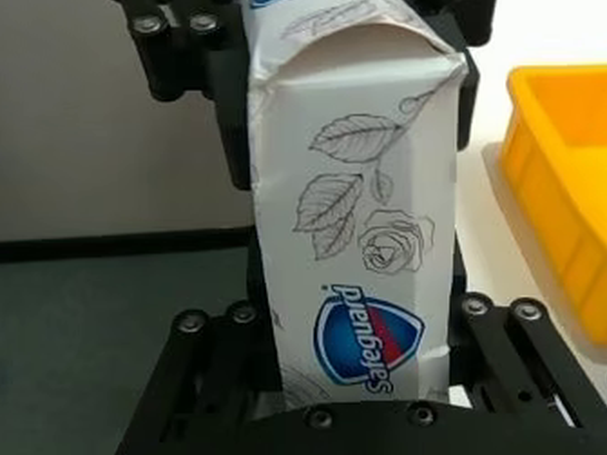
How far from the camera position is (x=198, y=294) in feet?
4.554

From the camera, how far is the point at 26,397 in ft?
4.112

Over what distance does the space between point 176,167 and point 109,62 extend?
0.816 ft

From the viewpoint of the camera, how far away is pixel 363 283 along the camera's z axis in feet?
0.444

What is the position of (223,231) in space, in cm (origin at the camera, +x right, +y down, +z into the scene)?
(-15.8, 0.5, 143.8)

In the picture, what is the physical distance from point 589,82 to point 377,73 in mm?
443

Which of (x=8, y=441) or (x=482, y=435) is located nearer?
(x=482, y=435)

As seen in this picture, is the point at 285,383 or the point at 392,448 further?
the point at 285,383

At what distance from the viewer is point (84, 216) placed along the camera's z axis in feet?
4.523

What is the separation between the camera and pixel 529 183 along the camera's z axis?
47.5 cm

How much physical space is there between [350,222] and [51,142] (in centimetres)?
119.5

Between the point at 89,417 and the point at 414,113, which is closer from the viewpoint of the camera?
the point at 414,113

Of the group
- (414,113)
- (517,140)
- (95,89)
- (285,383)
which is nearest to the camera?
(414,113)

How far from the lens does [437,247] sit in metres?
0.133

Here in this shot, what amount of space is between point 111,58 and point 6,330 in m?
0.571

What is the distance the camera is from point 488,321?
152 mm

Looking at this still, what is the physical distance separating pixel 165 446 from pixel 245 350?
3.0cm

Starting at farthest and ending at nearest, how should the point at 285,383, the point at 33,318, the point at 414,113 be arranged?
the point at 33,318
the point at 285,383
the point at 414,113

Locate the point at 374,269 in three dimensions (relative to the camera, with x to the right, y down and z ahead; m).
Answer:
(0.013, 0.008, 0.133)

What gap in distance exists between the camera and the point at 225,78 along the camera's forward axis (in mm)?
144

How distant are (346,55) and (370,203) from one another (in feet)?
0.086

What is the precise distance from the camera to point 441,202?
0.416ft

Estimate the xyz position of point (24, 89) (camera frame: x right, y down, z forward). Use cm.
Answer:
(-44.4, -22.1, 113.9)
